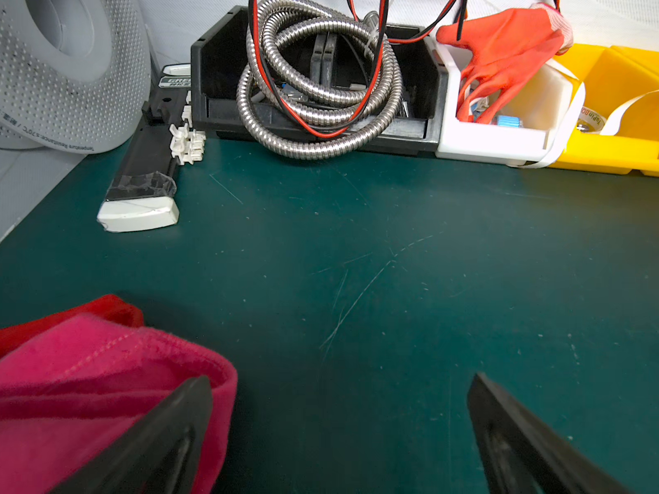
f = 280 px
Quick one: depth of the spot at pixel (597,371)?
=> 16.9 cm.
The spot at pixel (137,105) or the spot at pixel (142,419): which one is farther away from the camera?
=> The spot at pixel (137,105).
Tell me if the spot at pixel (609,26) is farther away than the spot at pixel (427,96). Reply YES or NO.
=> YES.
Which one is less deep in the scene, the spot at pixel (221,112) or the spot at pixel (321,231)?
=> The spot at pixel (321,231).
